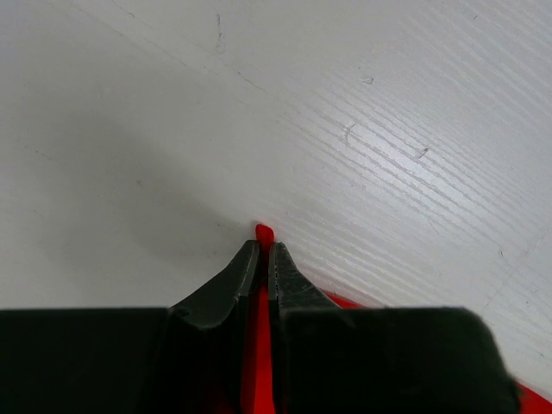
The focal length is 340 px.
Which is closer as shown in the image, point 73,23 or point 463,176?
point 73,23

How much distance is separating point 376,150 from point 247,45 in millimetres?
68

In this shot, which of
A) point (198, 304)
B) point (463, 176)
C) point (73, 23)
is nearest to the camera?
point (198, 304)

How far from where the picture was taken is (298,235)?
5.93 inches

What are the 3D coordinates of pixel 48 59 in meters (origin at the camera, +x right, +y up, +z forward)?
(-0.089, 0.059, 0.130)

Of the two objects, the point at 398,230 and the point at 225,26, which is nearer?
the point at 225,26

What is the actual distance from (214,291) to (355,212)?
0.082 meters

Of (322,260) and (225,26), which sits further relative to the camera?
(322,260)

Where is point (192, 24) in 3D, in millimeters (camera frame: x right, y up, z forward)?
(-33, 73, 130)

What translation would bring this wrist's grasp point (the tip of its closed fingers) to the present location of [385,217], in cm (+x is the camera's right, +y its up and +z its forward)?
(5.4, 1.4, 0.2)

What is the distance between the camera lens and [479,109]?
0.470 feet

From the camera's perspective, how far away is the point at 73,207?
0.468ft

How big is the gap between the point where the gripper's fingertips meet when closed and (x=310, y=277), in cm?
2.6

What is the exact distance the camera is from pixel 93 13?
12.7 cm

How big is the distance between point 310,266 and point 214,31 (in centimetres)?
10.6

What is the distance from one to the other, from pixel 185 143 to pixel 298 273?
0.243ft

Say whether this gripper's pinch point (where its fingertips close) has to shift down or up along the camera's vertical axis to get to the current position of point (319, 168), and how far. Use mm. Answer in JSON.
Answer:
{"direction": "up", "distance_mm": 35}

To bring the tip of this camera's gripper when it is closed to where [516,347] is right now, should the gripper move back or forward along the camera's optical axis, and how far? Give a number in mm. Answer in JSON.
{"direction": "forward", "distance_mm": 21}

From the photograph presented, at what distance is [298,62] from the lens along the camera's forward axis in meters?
0.135

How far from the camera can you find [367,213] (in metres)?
0.150

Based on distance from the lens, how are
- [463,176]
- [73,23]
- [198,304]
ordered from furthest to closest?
[463,176]
[73,23]
[198,304]

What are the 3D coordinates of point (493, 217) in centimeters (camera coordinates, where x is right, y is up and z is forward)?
(9.9, -0.3, 15.4)

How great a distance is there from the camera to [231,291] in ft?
0.294

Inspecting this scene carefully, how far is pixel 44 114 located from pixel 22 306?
87 millimetres

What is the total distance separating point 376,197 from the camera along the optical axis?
0.489 ft

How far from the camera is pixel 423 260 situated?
15.7 cm

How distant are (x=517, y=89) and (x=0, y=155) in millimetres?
218
